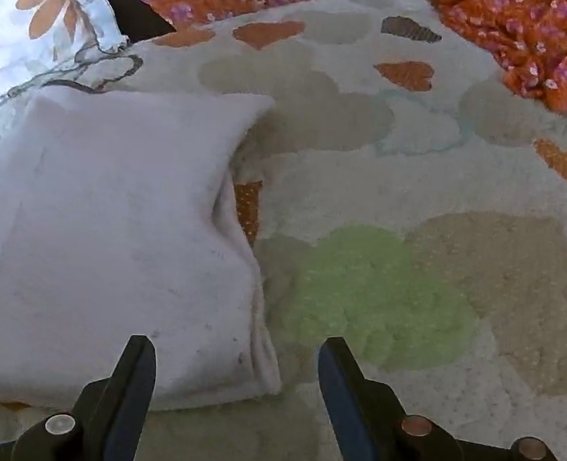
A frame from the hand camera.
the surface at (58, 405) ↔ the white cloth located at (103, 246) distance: 0.081 meters.
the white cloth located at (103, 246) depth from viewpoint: 0.187 meters.
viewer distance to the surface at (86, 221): 0.200 meters.
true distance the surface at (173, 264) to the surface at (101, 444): 0.115 meters.
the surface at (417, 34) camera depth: 0.423 meters.
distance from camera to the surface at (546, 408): 0.141 meters.
